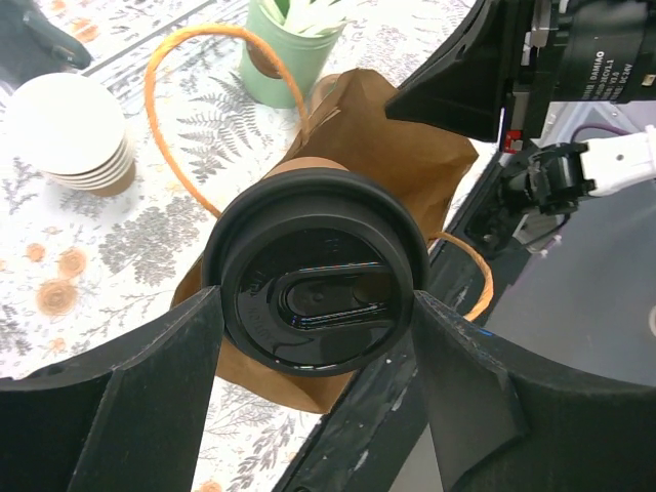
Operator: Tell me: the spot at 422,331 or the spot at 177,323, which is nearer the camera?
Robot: The spot at 177,323.
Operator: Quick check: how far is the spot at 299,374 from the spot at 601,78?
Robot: 0.204 metres.
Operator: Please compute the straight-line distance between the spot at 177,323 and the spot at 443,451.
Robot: 0.080 metres.
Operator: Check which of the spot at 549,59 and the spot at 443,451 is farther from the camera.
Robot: The spot at 549,59.
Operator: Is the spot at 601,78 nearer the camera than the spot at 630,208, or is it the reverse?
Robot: The spot at 601,78.
